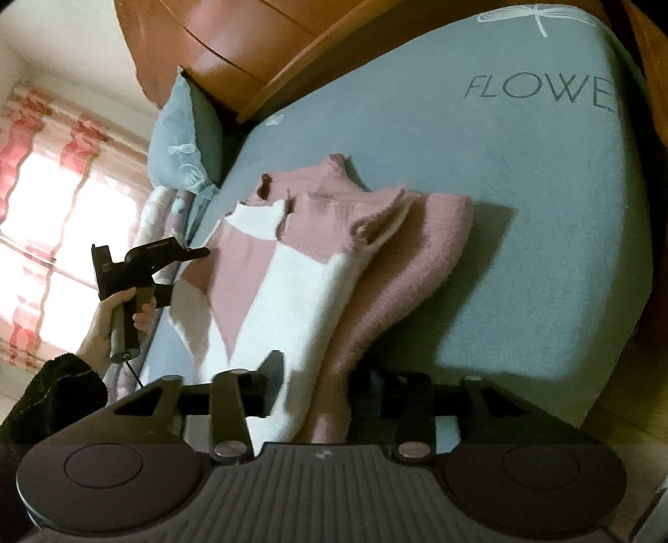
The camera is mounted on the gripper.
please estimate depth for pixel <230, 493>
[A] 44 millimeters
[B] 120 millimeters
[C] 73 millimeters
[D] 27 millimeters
[A]
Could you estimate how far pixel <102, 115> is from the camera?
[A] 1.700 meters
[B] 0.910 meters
[A]
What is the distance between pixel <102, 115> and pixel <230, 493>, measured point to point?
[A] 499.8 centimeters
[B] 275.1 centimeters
[B]
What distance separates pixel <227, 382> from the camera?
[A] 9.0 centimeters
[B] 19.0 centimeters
[A]
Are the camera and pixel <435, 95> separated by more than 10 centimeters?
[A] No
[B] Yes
[B]
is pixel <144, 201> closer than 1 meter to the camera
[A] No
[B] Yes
[A]
